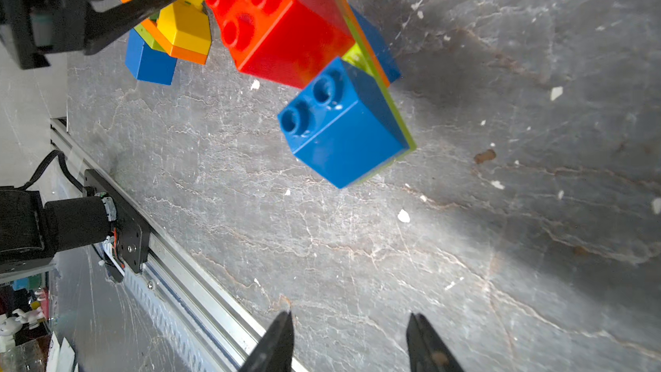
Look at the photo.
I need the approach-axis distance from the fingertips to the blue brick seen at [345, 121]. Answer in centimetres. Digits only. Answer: 2.3
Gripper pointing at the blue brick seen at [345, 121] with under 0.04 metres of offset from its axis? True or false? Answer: false
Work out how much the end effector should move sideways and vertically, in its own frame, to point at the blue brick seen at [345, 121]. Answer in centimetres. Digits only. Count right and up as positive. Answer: (-0.3, 6.3)
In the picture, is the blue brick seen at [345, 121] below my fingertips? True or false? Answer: false
